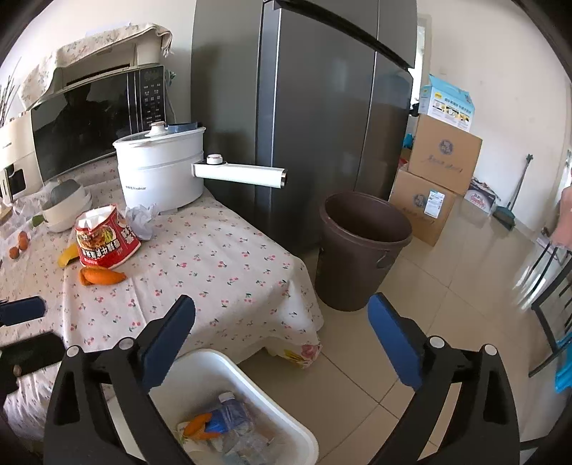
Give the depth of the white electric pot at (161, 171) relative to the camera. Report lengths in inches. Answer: 16 inches
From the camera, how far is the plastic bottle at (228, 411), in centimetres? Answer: 32 centimetres
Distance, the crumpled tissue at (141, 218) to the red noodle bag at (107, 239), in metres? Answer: 0.09 metres
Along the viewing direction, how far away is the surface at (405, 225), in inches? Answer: 21 inches
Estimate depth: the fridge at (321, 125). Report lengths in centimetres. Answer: 54 centimetres
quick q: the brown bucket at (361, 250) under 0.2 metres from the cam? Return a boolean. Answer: false
